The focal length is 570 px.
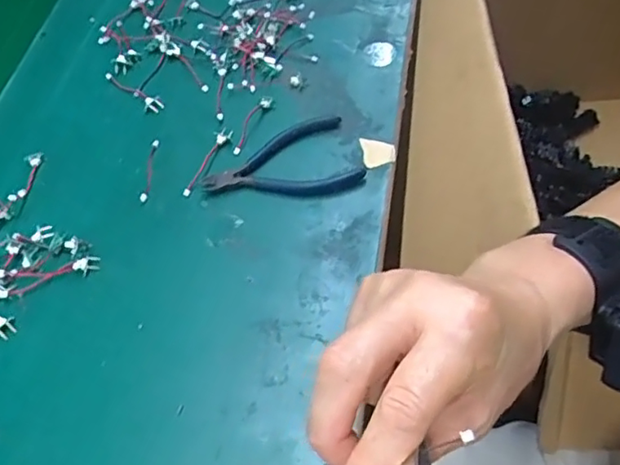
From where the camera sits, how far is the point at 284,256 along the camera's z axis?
40.0 cm

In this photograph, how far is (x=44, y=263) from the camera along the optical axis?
0.407m

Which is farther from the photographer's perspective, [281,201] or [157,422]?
[281,201]

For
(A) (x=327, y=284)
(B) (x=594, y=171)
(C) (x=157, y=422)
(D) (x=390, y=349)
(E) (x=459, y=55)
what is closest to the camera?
(D) (x=390, y=349)

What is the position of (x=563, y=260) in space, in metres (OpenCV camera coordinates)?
(0.127, 0.014, 0.287)

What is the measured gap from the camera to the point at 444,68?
548mm

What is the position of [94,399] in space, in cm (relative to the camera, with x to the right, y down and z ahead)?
(-13.4, 10.4, 35.7)

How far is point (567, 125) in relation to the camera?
3.056ft

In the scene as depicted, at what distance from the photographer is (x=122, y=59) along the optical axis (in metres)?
0.508

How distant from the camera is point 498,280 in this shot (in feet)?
0.910

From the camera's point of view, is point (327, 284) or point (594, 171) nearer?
point (327, 284)

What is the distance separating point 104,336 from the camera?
37.7cm

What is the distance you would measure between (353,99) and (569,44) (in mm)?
667

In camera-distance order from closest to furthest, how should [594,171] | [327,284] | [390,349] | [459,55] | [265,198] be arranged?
[390,349] < [327,284] < [265,198] < [459,55] < [594,171]

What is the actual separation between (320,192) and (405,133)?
0.345 feet

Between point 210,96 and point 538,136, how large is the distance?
2.038 ft

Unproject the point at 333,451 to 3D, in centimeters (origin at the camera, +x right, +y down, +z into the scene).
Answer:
(0.8, 8.0, 20.9)

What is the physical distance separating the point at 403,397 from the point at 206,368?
0.639 ft

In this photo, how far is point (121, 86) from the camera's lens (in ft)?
1.638

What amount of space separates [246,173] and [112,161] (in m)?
0.112

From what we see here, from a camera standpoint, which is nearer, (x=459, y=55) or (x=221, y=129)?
(x=221, y=129)

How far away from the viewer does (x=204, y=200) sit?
43.0 cm

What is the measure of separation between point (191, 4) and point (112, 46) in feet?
0.287
